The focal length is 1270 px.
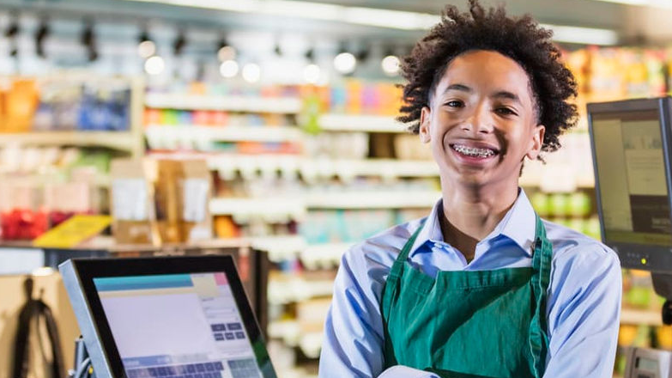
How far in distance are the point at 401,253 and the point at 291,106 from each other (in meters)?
7.47

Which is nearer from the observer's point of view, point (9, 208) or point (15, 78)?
point (9, 208)

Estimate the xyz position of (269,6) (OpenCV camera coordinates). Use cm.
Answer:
(-69, -188, 1322)

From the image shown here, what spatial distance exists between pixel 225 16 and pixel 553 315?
17122 millimetres

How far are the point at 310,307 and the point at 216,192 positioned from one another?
1061 mm

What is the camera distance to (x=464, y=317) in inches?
75.7

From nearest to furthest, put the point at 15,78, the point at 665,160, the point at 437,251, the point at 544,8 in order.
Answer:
1. the point at 437,251
2. the point at 665,160
3. the point at 15,78
4. the point at 544,8

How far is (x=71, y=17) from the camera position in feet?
54.2

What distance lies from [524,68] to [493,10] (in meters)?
0.14

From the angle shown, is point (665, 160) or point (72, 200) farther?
point (72, 200)

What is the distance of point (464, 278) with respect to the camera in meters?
1.94

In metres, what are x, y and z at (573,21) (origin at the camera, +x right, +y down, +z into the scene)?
(3.15, -2.22, 16.90)

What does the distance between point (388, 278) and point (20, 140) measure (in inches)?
268

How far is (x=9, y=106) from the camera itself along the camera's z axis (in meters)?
8.38

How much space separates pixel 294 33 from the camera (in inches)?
765

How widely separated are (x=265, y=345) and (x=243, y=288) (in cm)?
14

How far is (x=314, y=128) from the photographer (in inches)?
365

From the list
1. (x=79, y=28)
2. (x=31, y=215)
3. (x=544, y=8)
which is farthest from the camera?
(x=79, y=28)

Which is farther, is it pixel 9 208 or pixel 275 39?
pixel 275 39

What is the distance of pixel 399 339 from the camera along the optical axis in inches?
77.7

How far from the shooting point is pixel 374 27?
18.7m

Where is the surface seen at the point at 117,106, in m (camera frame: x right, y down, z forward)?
(-1.39, -0.52, 8.14)

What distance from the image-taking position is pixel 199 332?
2.48m
